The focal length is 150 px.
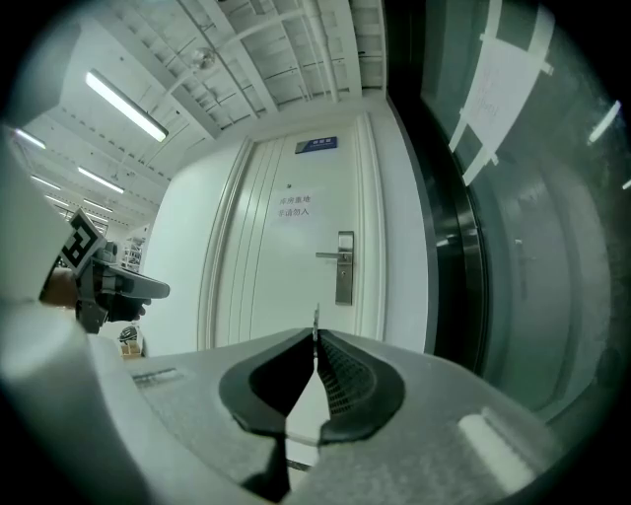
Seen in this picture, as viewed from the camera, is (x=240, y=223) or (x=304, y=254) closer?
(x=304, y=254)

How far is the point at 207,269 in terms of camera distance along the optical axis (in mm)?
807

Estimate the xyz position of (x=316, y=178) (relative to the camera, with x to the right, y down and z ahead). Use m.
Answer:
(0.003, -0.425, 0.801)

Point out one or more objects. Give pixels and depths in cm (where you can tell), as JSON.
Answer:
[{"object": "thin key", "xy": [315, 318]}, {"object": "lock plate", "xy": [345, 268], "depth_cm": 62.7}]

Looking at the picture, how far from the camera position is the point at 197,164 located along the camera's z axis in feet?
4.362

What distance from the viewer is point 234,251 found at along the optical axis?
33.03 inches

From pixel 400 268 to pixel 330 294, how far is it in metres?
0.306

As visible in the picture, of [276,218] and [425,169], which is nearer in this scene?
[425,169]

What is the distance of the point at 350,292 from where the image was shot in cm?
59.4

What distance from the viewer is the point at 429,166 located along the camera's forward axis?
523mm

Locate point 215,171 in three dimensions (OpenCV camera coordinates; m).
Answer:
(-0.925, -0.742, 1.111)

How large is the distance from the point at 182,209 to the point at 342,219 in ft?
4.937

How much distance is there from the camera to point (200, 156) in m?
1.378

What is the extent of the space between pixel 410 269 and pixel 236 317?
2.908ft

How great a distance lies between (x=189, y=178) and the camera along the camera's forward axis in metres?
1.290

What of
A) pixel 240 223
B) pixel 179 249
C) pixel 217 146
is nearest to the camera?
pixel 240 223

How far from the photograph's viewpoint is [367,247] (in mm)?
591

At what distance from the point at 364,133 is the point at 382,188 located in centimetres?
45.1
